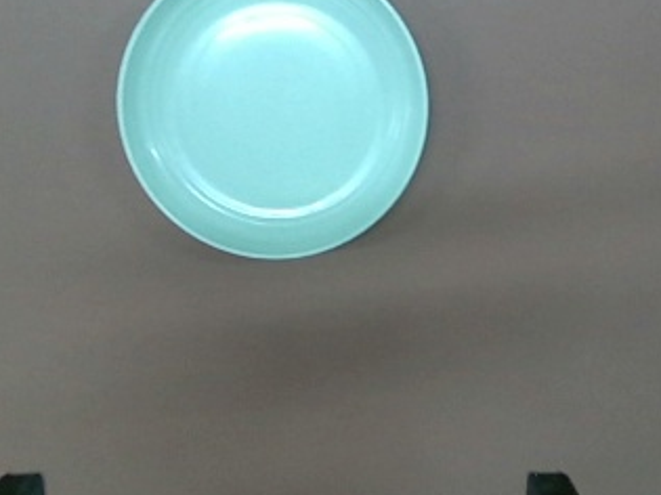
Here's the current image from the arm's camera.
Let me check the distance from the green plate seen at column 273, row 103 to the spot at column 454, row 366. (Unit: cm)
It comes to 22.4 centimeters.

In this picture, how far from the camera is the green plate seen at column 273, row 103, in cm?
Depth: 53.2 centimeters.

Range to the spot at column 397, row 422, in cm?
59.5 centimeters or so.

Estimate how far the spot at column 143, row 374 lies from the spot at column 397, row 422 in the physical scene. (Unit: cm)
Somewhere around 18.5 centimeters.

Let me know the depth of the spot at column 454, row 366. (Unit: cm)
That's 58.3 centimeters.

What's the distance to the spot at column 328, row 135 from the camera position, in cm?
Depth: 53.5 centimeters.

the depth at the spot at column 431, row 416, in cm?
59.3 centimeters, roughly.

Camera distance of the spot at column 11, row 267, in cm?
The depth is 57.2 centimeters.

